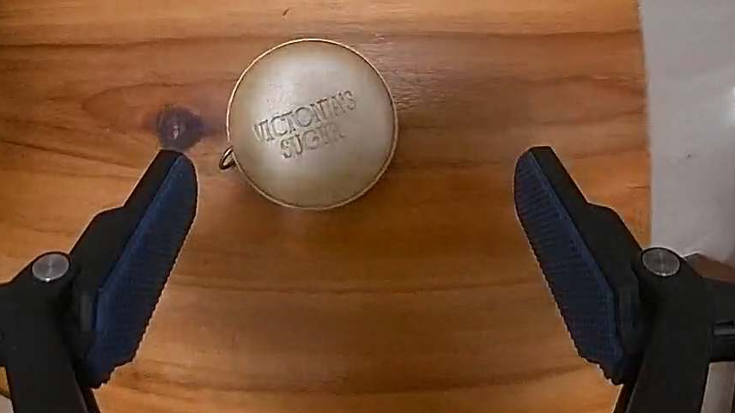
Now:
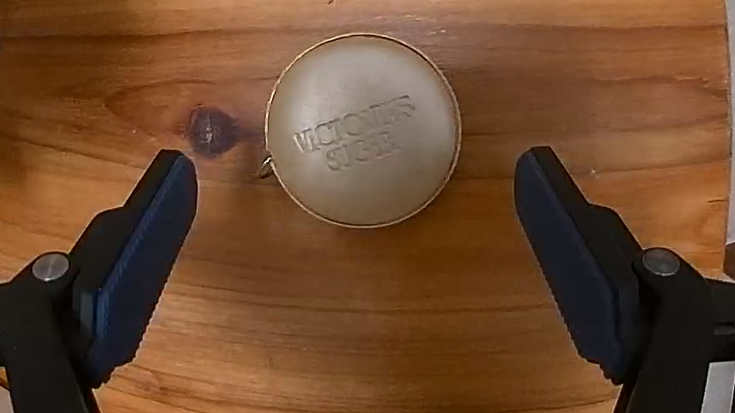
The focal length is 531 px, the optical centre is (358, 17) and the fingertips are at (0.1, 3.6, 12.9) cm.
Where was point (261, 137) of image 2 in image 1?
[223, 132]
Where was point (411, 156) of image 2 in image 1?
[354, 145]
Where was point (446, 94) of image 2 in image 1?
[383, 90]
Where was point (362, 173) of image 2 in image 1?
[311, 160]
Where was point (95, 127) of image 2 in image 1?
[72, 127]
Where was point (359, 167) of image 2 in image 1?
[309, 154]
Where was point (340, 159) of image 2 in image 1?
[292, 147]
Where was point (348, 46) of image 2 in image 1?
[299, 50]
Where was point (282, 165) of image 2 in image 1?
[242, 155]
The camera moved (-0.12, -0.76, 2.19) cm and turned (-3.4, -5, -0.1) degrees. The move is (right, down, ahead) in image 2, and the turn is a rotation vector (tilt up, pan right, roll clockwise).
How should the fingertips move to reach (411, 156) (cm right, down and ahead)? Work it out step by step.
In image 1: (354, 145)
Lens distortion: small
Without the rotation = (354, 145) rotated by (3.4, 5, 0.1) degrees = (400, 112)
Disparity in y = 112 - 156 = -44 px
Pixels from centre = 112 - 17 = 95 px
Depth = (focal length * move down - pixels from centre * move ahead) / disparity = (531 * (-0.76) - 95 * 2.19) / (-44) = (-403.56 - 208.05) / (-44) = -611.61 / (-44) = 13.9 cm
Right of the camera ~ 1.4 cm
Down from the camera ~ 3.8 cm
Offset = (right, down, depth) - fingertips = (1.4, 3.8, 13.9) - (0.1, 3.6, 12.9) = (1.3, 0.2, 1.0) cm
Between the fingers? maybe
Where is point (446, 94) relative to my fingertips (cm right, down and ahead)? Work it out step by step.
In image 1: (383, 90)
Lens distortion: small
Without the rotation = (383, 90) rotated by (3.4, 5, 0.1) degrees = (429, 59)
Disparity in y = 59 - 94 = -35 px
Pixels from centre = 59 - 17 = 42 px
Depth = (focal length * move down - pixels from centre * move ahead) / disparity = (531 * (-0.76) - 42 * 2.19) / (-35) = (-403.56 - 91.98) / (-35) = -495.54 / (-35) = 14.2 cm
Right of the camera = (x - centre x) * depth / focal length = (446 - 358) * 14.2 / 531 = 2.4 cm
Down from the camera = (y - centre y) * depth / focal length = (94 - 17) * 14.2 / 531 = 2.1 cm
Offset = (right, down, depth) - fingertips = (2.4, 2.1, 14.2) - (0.1, 3.6, 12.9) = (2.3, -1.5, 1.3) cm
Between the fingers? no
